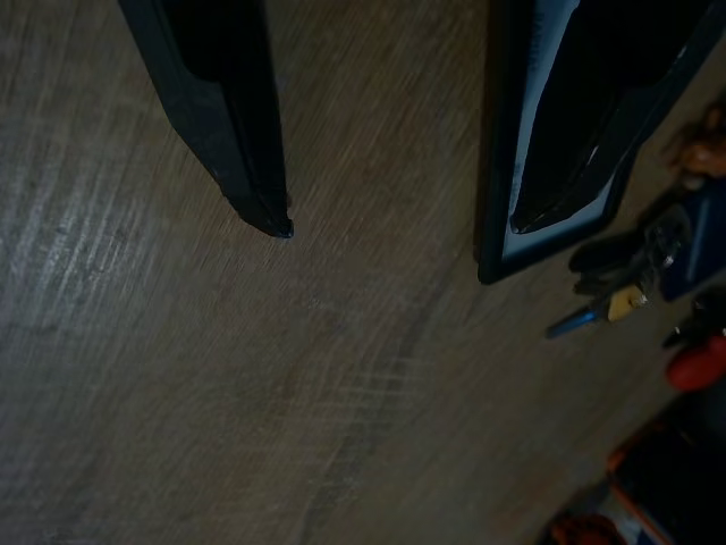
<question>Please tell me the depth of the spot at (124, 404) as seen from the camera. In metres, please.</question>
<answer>~0.14 m</answer>
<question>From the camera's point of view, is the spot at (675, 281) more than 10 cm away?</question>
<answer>Yes</answer>
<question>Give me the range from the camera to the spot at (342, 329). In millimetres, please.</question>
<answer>~156 mm</answer>
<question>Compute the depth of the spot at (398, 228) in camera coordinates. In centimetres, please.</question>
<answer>~14 cm</answer>
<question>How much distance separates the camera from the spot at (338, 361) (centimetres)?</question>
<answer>~16 cm</answer>
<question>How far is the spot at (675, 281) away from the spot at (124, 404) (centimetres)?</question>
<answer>~24 cm</answer>
